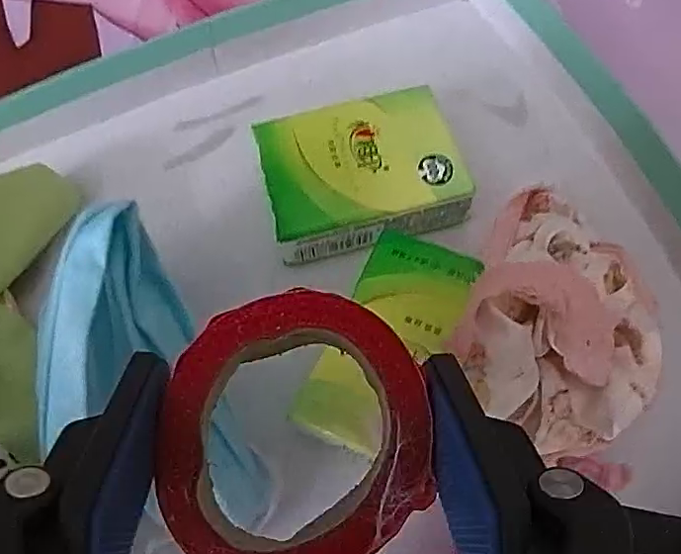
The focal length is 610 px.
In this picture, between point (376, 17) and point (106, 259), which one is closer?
point (106, 259)

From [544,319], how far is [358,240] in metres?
0.078

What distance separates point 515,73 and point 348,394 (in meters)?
0.152

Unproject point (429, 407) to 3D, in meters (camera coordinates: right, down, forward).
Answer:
(0.017, 0.025, 0.112)

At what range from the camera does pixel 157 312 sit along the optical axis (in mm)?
145

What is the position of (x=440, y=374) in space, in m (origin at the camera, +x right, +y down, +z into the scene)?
(0.019, 0.018, 0.112)

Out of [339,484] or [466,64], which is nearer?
[339,484]

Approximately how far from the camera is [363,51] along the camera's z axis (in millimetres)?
242

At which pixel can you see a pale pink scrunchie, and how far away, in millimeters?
[567, 330], 130 millimeters

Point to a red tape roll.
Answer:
[292, 440]

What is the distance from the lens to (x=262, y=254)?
0.679 feet

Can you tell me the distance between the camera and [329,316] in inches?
4.55

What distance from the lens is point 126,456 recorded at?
9.2cm

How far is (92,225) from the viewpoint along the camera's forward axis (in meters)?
0.138

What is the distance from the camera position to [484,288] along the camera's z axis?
13.3 centimetres

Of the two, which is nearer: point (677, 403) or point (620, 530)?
point (620, 530)

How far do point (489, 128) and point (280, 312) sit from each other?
143 mm

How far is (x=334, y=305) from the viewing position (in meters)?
0.116

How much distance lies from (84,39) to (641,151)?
0.824ft
